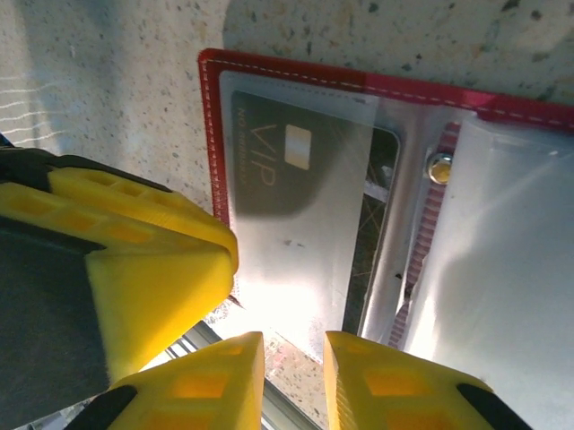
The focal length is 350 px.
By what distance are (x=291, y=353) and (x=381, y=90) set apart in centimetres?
12.1

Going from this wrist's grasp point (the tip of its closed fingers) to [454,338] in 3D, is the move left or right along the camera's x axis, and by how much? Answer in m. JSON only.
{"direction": "right", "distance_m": 0.038}

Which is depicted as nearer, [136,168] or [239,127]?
[239,127]

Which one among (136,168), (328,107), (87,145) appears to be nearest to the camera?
(328,107)

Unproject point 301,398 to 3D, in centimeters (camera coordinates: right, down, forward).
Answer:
(0.6, 8.6, 16.8)

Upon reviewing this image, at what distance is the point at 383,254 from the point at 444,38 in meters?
0.051

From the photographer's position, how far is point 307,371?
153mm

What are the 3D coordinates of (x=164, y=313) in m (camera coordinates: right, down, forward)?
(-0.031, 0.024, 0.088)

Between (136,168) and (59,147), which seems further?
(59,147)

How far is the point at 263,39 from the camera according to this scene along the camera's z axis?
0.317 feet

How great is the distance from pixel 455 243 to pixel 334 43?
0.053 metres

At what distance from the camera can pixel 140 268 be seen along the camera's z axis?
8.1 centimetres

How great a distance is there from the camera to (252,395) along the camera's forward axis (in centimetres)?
7.0

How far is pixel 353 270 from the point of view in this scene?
4.00 inches

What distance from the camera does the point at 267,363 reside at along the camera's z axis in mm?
177

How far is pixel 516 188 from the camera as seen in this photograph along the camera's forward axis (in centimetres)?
6.2

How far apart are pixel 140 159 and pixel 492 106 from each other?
6.57 inches

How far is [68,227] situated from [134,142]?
11.3cm

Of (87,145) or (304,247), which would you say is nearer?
(304,247)

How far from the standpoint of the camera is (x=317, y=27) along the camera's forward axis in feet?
0.276

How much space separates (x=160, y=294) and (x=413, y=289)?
0.064 meters

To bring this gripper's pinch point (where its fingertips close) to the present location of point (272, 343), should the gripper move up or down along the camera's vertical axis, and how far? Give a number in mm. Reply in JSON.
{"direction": "down", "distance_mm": 24}

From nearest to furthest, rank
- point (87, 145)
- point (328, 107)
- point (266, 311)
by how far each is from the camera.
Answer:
point (328, 107)
point (266, 311)
point (87, 145)

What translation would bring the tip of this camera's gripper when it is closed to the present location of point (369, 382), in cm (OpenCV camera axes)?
(1.5, -0.2, -2.4)

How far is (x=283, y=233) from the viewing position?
0.388 feet

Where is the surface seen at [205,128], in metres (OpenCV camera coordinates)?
(-0.030, -0.032, 0.126)

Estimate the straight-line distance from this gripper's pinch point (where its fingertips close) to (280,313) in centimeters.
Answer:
5.1
